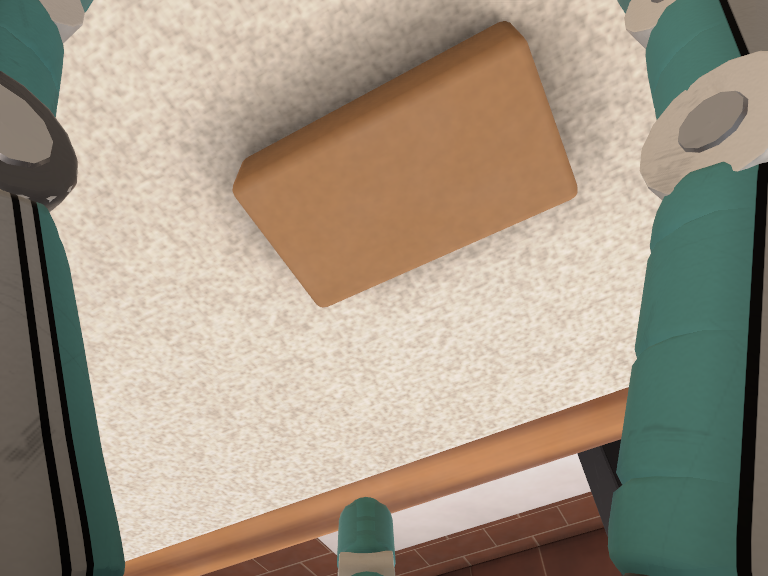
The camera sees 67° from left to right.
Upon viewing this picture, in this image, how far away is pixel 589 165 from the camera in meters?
0.29

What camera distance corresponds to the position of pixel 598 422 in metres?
0.41

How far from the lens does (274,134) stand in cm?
27.6

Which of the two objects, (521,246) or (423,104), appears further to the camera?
(521,246)

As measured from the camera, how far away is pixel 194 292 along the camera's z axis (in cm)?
32.9

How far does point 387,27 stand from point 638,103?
124 millimetres

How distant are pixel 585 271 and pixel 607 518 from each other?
646 mm

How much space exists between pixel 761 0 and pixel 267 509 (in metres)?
0.46

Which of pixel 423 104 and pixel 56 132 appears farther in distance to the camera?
pixel 423 104

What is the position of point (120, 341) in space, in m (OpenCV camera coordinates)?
(-0.160, 0.032, 0.349)

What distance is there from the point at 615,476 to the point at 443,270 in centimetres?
66.0

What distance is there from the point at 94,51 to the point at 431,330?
0.23m

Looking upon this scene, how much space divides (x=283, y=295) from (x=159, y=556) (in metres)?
0.32

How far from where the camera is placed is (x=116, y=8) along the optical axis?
0.24 meters

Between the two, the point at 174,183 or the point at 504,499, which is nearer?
the point at 174,183

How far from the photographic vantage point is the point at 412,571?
76.64 inches

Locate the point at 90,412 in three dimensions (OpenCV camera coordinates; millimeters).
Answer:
(-26, 11, 51)

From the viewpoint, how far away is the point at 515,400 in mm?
391

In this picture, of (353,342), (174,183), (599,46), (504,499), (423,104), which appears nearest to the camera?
(423,104)

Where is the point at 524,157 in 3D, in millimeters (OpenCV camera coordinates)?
(61, -57, 249)

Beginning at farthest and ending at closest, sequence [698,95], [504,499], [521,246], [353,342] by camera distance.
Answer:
[504,499], [353,342], [521,246], [698,95]

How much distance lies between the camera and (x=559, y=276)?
1.084 feet

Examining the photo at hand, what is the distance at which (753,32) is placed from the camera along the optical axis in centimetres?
6.5
